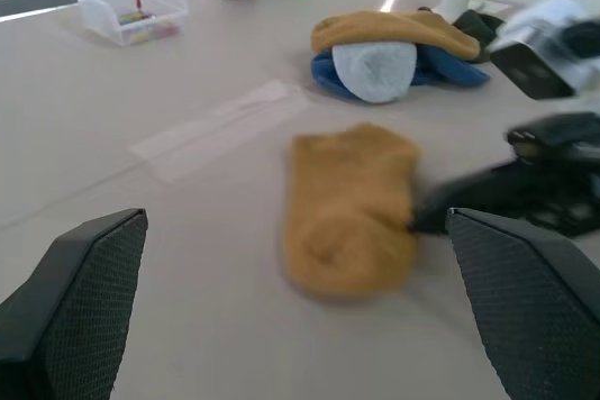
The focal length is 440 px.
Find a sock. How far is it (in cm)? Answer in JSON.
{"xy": [350, 247], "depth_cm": 23.6}
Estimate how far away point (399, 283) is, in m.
0.232
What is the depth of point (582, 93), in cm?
20.4
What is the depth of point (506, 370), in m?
0.079
